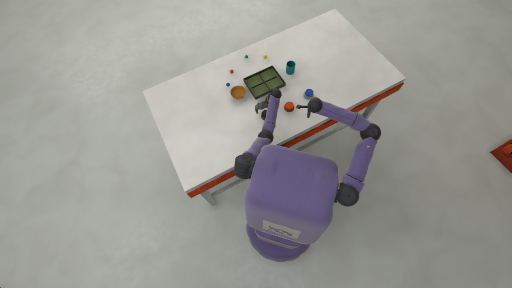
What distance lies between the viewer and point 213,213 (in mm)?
2311

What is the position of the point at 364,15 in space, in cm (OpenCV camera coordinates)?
(141.6, -167.7, 330.8)

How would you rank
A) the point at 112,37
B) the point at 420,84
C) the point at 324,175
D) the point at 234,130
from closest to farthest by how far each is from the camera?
the point at 324,175
the point at 234,130
the point at 420,84
the point at 112,37

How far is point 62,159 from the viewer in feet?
8.551

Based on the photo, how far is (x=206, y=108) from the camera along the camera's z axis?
186.7cm

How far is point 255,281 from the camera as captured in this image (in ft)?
6.779

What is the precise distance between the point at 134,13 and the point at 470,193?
4439mm

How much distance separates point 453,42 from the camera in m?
3.052

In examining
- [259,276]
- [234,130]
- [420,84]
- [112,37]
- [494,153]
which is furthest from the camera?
[112,37]

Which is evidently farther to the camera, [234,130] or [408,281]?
[408,281]

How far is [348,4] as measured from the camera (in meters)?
3.409

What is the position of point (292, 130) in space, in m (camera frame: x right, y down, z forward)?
(0.254, -0.094, 1.760)

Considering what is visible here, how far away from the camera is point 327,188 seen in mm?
1149

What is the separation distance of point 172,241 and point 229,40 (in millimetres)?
2420

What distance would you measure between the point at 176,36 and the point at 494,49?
385.9 centimetres

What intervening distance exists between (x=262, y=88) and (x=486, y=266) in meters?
2.295

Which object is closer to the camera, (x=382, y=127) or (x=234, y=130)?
(x=234, y=130)

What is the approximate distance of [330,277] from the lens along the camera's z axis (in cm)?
205.6

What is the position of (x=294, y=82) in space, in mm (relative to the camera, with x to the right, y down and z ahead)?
(294, -469, 1934)

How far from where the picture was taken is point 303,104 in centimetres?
184.7

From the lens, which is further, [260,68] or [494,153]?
[494,153]

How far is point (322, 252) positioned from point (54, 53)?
3929 mm

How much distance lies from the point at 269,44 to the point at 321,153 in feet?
3.749
